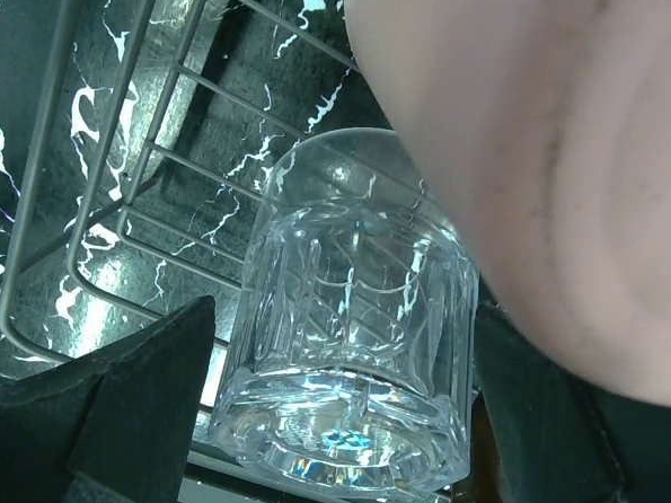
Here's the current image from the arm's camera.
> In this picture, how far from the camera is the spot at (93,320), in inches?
About 9.5 in from the camera.
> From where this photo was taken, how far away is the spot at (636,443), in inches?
Estimated at 2.5 in.
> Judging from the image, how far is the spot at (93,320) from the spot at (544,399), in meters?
Somewhere around 0.231 m.
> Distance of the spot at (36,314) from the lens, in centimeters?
I'd estimate 24.0 cm.
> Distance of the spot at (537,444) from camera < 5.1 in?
Yes
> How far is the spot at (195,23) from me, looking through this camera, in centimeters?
That's 16.4 cm.
